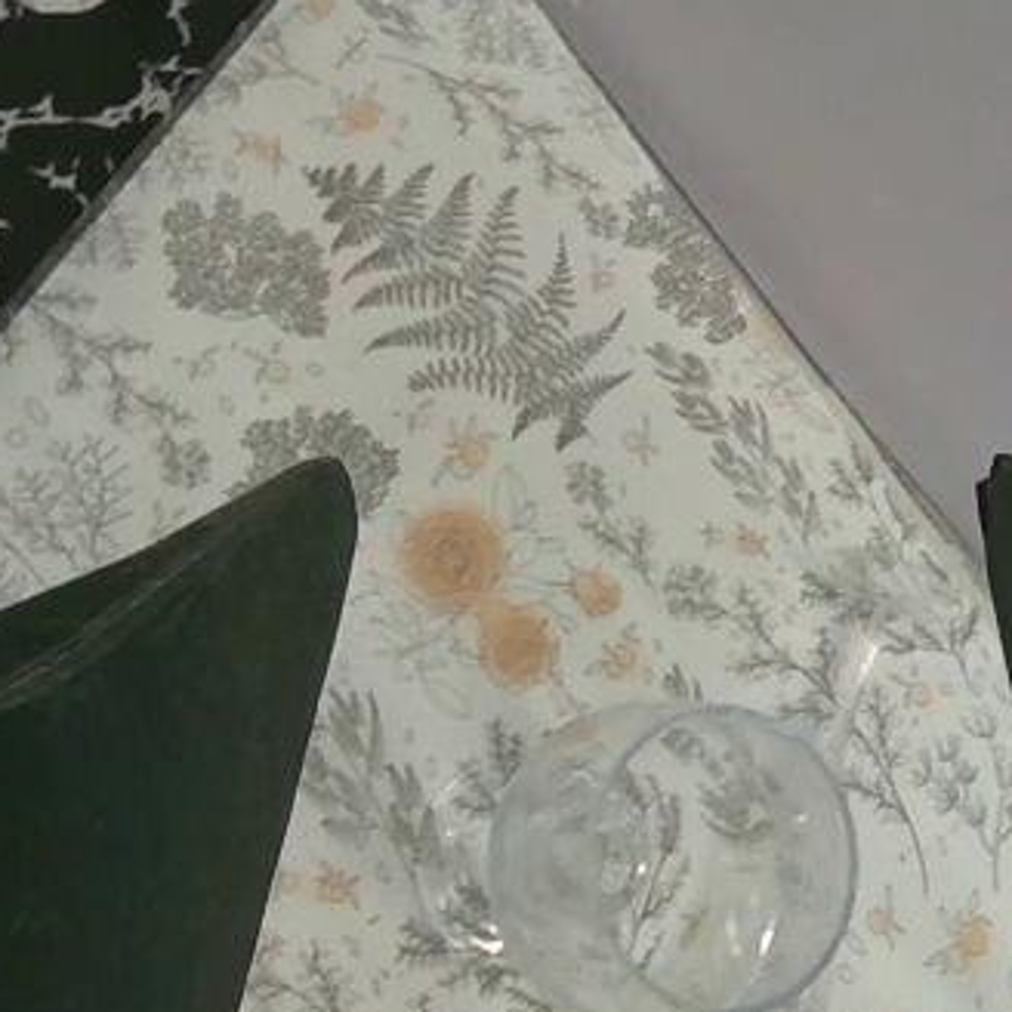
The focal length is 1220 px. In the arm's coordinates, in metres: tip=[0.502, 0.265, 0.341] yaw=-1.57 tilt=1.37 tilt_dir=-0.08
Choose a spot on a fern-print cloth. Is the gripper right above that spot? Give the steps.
Fern-print cloth: at (405, 257)
Where the gripper would land: (337, 788)
Offset right in the image ≈ -0.001 m
Offset up in the image ≈ 0.205 m
Image right, in the arm's axes = (cos(yaw), sin(yaw)) = (cos(-1.57), sin(-1.57)) = (0.001, -1.000)
Image up, in the arm's axes = (-sin(yaw), cos(yaw)) = (1.000, 0.001)
Move = offset right × image right + offset up × image up = -0.001 × (0.001, -1.000) + 0.205 × (1.000, 0.001) = (0.205, 0.001) m
New position = tip + move = (0.502, 0.265) + (0.205, 0.001) = (0.707, 0.266) m
Length of the move = √(0.205² + 0.001²) = 0.205 m
Lined up (within 0.02 m)? 0.205 ≥ 0.02, so no
